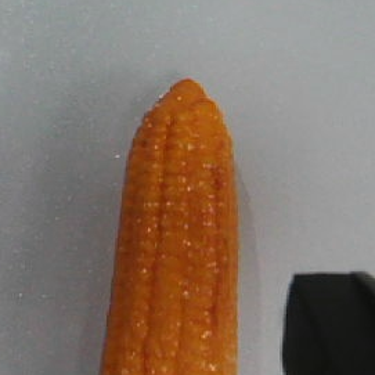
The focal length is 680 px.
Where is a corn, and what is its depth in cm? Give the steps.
Position in the image: (169, 292)
Opposite edges: (114, 279), (239, 297)
Size in the image = sqrt((239 - 114)^2 + (297 - 279)^2) = 126 px
Actual size: about 4.1 cm
Depth = focal length * actual size / size in the image = 680 * 4.1 / 126 = 22.1 cm
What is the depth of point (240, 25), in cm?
27.3
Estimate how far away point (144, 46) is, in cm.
27.5
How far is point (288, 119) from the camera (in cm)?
26.5
